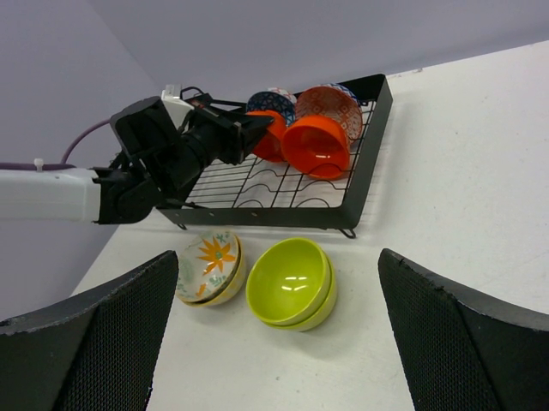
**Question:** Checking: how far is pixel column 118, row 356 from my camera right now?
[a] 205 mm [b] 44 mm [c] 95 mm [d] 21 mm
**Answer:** [c]

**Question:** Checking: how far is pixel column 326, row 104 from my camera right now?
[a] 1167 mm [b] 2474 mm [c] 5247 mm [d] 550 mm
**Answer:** [d]

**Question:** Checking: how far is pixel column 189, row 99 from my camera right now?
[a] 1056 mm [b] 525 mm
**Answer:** [b]

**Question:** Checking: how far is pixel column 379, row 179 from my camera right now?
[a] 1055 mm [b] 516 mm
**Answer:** [b]

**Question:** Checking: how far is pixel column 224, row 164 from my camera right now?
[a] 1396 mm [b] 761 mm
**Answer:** [b]

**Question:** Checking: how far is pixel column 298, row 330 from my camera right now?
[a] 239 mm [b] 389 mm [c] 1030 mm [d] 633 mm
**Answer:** [b]

